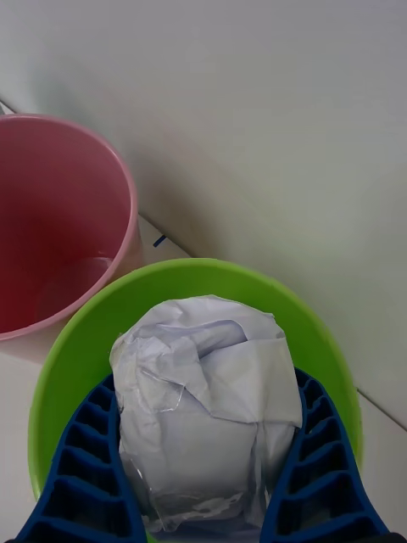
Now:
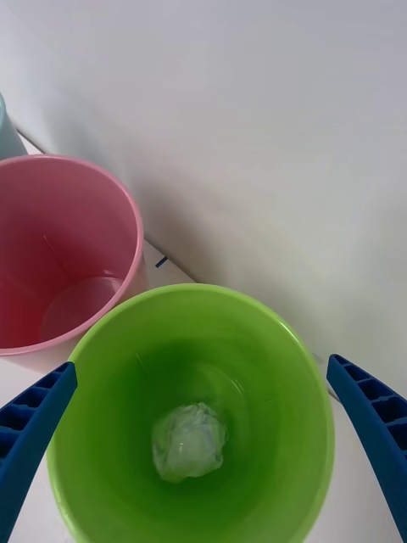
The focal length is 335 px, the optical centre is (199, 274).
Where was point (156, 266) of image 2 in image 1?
[154, 246]
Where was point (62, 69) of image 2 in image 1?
[46, 25]
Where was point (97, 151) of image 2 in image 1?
[89, 120]
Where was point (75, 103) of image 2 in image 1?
[63, 66]
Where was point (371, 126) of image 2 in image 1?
out of view
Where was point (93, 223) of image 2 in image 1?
[85, 196]
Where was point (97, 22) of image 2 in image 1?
out of view
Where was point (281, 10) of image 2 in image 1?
out of view
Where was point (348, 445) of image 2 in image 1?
hidden
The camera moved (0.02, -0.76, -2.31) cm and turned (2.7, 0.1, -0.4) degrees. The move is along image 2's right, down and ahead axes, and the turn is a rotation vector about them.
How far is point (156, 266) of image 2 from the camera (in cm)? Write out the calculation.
Match in image 1: (154, 246)
Lens distortion: small
With the camera's turn undone = (154, 246) rotated by (-2.7, -0.1, 0.4) degrees = (154, 262)
Shift in y = 262 - 266 = -4 px, too small to triangulate
Depth ~ 47.9 cm
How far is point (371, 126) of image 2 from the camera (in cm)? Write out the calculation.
Match in image 1: out of view, so can't triangulate
Depth ~ 18.2 cm
